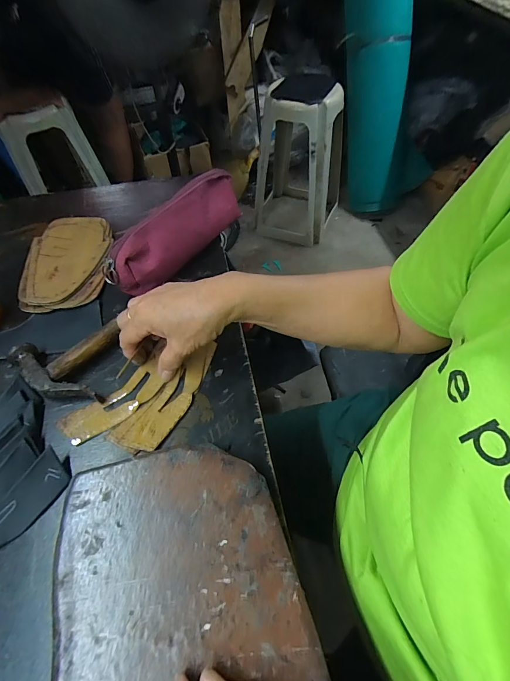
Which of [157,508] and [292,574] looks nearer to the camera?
[292,574]

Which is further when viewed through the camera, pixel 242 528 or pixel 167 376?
pixel 167 376

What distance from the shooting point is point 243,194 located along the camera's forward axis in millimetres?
1773

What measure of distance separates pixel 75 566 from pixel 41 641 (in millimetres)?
54

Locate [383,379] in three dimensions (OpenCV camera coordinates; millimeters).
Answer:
(226, 68, 577)

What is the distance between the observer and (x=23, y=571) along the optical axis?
0.27 metres

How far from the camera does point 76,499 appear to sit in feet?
0.91

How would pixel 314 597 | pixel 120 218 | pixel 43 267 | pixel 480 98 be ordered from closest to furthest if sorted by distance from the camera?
pixel 43 267 → pixel 120 218 → pixel 314 597 → pixel 480 98

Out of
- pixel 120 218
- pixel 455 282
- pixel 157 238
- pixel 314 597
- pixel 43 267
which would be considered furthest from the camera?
pixel 314 597

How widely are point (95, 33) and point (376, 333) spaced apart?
4.759ft

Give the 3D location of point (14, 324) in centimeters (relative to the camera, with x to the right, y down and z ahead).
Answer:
(-29.5, -2.0, 40.4)

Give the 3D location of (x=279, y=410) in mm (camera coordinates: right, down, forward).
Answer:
(83, 232, 1090)

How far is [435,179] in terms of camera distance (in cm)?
143.7

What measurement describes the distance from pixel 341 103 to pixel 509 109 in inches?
26.57

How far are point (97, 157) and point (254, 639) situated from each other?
68.34 inches

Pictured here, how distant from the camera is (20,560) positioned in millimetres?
270

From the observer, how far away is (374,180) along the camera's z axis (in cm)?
160.7

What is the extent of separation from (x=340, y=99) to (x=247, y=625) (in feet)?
4.55

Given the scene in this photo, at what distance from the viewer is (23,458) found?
0.979 ft

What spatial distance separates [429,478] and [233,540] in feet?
0.50

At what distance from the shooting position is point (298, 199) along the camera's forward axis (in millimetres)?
1706

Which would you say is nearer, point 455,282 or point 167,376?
point 455,282

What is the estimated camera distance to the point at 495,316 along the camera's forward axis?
18.0cm
